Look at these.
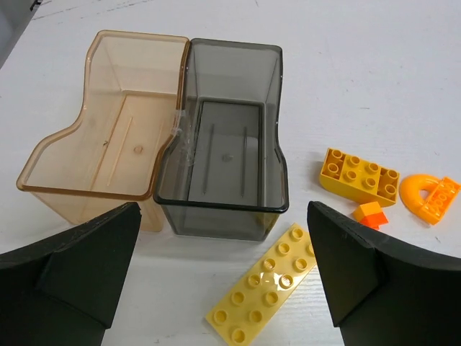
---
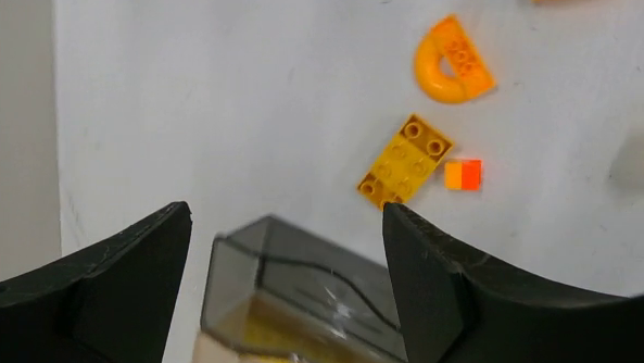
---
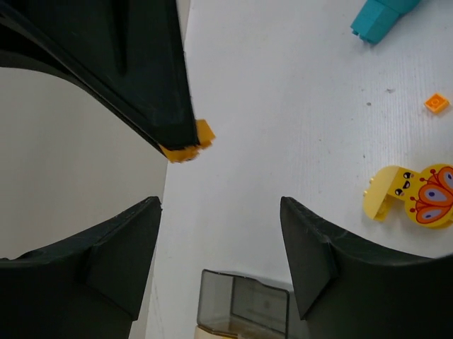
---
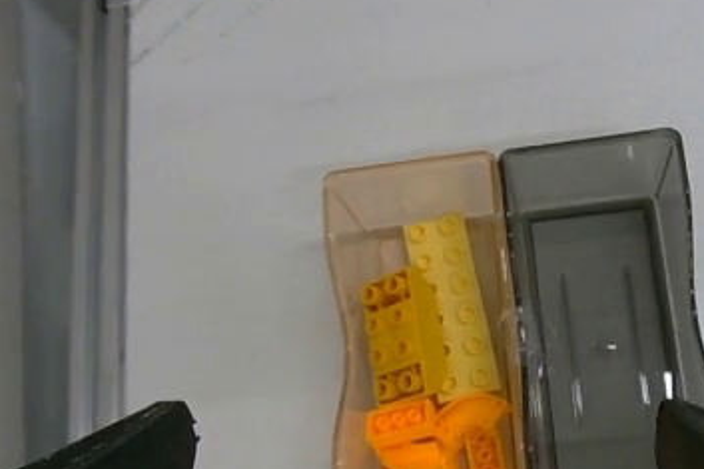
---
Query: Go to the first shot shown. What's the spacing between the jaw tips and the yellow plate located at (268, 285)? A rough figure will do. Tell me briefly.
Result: It measures 78 millimeters.
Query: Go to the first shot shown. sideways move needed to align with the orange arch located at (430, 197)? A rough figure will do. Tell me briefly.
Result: Maybe 175 millimeters right.
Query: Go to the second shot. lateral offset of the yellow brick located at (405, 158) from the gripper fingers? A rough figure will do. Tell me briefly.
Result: 70 millimeters right, approximately.
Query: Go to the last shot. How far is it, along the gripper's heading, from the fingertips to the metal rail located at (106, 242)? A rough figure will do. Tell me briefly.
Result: 249 millimeters along the approach axis.
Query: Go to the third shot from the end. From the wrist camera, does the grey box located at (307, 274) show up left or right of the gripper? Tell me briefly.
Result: Right, judging by the image.
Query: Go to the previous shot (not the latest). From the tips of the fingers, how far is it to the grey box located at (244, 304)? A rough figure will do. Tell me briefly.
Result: Looks like 344 millimeters.
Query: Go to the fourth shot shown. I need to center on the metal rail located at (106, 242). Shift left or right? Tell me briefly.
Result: Left, as far as I can tell.
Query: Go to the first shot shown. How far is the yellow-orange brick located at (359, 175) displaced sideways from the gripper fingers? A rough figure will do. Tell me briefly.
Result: Something like 111 millimeters right.
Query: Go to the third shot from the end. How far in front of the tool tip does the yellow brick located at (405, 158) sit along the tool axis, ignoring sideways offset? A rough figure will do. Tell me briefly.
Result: About 84 millimeters.
